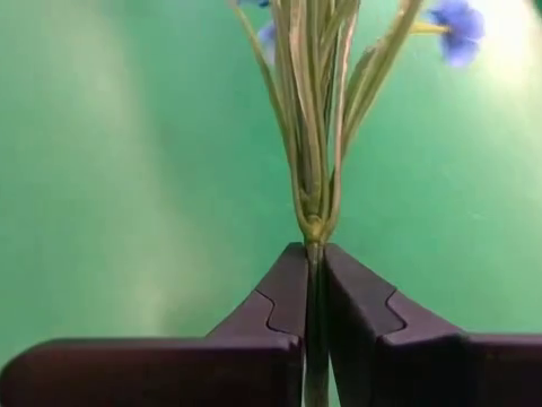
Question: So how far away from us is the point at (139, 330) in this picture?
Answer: 21.3 centimetres

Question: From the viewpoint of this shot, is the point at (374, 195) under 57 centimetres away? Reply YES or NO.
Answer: YES

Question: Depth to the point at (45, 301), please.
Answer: 21.6 centimetres

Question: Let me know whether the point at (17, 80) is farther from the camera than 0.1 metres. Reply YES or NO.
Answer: YES

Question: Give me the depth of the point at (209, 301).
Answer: 21.9 centimetres

